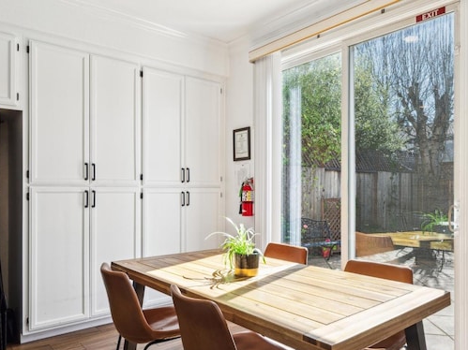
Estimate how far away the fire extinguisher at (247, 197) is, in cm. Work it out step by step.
Edge pixels: (247, 178), (246, 216)
Actual size ≈ 38.9 cm
Size in pixels = √((247 − 246)² + (216 − 178)²) = 38 px
Focal length ≈ 380 px
Distance = focal length × actual size ÷ size in pixels = 380 × 38.9 ÷ 38 = 389.0 cm
